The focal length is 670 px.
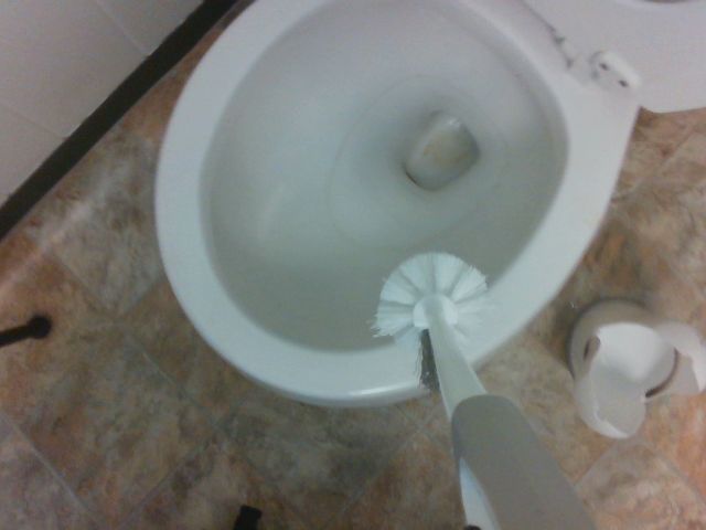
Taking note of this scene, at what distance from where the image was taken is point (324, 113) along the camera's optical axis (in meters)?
0.694

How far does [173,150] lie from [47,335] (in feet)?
1.619

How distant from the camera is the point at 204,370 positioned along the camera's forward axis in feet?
3.063

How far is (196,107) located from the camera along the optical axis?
1.907 ft

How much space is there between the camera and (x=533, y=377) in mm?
929

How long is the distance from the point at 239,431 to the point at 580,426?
0.469 metres

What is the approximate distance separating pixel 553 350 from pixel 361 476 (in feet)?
1.040

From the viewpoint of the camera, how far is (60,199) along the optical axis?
95.2 cm

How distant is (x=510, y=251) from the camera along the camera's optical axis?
0.590m

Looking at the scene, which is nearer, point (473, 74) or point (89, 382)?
point (473, 74)

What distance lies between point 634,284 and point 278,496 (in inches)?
22.53

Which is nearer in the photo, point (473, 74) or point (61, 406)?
point (473, 74)

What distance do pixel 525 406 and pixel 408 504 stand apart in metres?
0.208

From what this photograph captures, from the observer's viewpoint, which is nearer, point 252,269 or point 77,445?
point 252,269

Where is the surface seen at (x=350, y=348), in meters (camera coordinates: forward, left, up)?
(0.579, 0.000, -0.072)

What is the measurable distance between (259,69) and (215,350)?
0.250 meters

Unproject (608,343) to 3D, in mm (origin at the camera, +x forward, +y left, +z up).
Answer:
(857, -328, -100)

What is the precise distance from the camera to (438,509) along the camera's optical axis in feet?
3.005

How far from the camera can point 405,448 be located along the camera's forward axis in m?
0.923

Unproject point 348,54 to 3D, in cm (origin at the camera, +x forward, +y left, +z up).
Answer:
(64.6, 0.2, 20.3)

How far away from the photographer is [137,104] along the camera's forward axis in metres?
0.958
